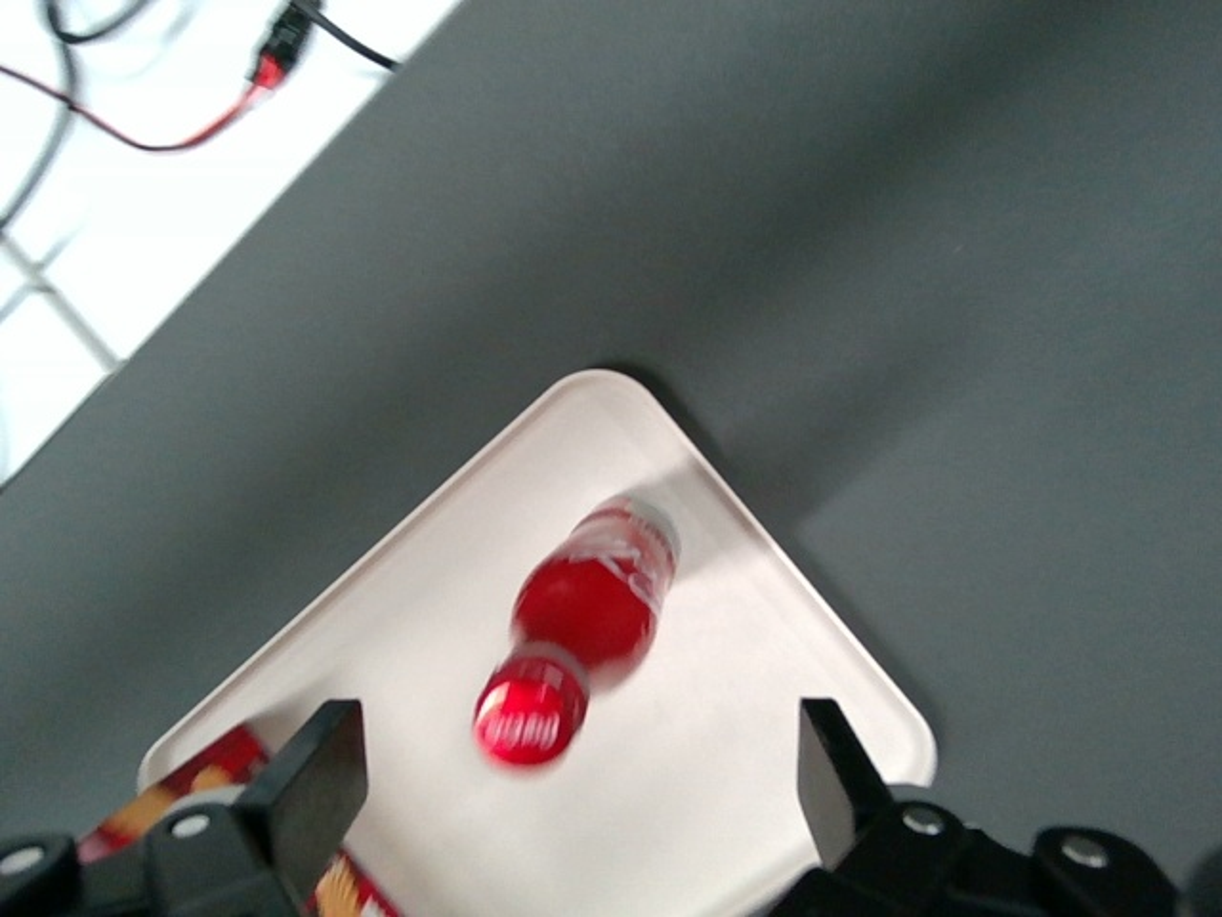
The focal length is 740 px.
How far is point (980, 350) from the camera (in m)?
0.33
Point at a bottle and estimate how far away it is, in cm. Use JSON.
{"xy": [587, 606], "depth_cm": 23.5}
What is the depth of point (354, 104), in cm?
37.0
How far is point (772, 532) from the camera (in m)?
0.35
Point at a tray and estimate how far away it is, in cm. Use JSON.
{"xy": [669, 812], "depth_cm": 37.8}
